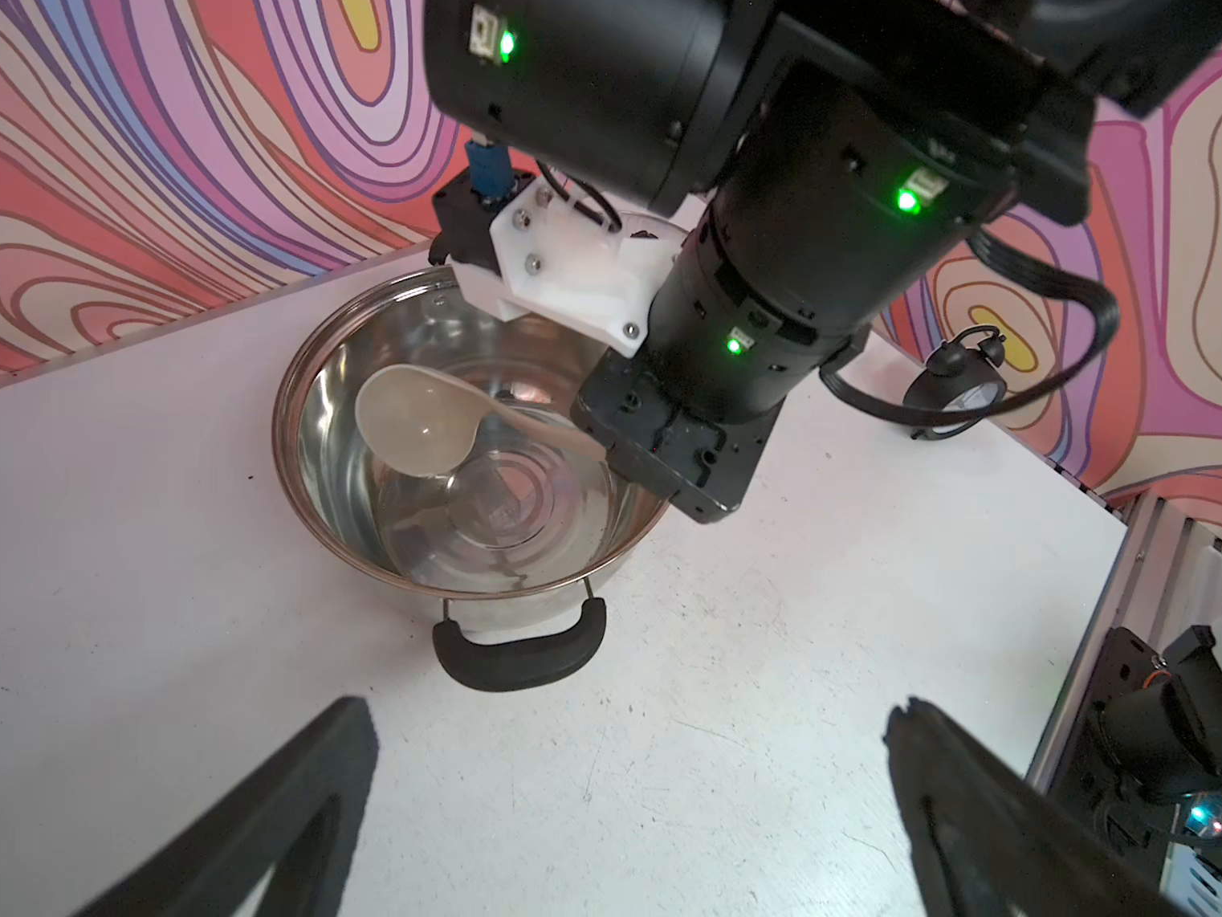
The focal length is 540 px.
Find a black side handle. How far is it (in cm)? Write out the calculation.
Pixel: (519, 662)
Endpoints: (439, 660), (603, 633)
Size in the image = √((603 - 439)² + (660 - 633)²) = 166 px
Actual size ≈ 8.0 cm
Depth = focal length × actual size / size in the image = 540 × 8.0 / 166 = 26.0 cm
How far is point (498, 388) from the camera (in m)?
0.47
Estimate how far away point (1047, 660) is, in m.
0.44
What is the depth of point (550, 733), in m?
0.35
